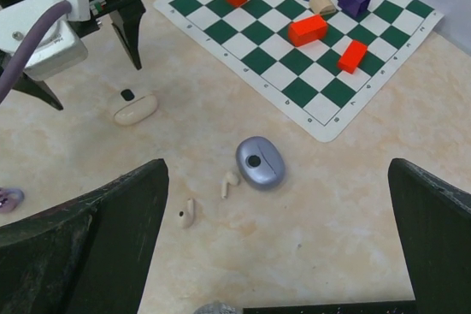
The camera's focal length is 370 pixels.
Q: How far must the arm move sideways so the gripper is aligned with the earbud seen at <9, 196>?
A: 28.2 centimeters to the left
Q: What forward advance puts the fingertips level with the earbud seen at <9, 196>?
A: approx. 10.0 centimeters
